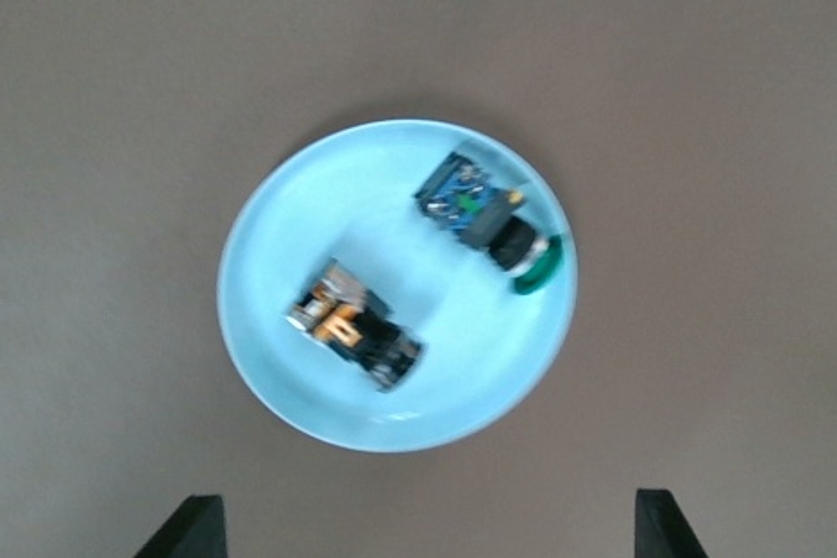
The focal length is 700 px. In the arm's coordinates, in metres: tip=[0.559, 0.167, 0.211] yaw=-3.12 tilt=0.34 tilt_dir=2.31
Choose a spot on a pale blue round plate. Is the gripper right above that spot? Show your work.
Pale blue round plate: pixel (338, 201)
Where the gripper would land: (363, 231)
Error right in the picture ≈ -0.011 m
Error up in the picture ≈ 0.018 m
Picture right, in the arm's axes = (cos(yaw), sin(yaw)) = (cos(-3.12), sin(-3.12)) = (-1.000, -0.022)
Picture up, in the arm's axes = (-sin(yaw), cos(yaw)) = (0.022, -1.000)
Move = error right × picture right + error up × picture up = -0.011 × (-1.000, -0.022) + 0.018 × (0.022, -1.000) = (0.011, -0.018) m
Target = tip + move = (0.559, 0.167) + (0.011, -0.018) = (0.570, 0.149) m
Distance to move = √(0.011² + (-0.018)²) = 0.021 m
Lined up (within 0.02 m)? 0.021 ≥ 0.02, so no
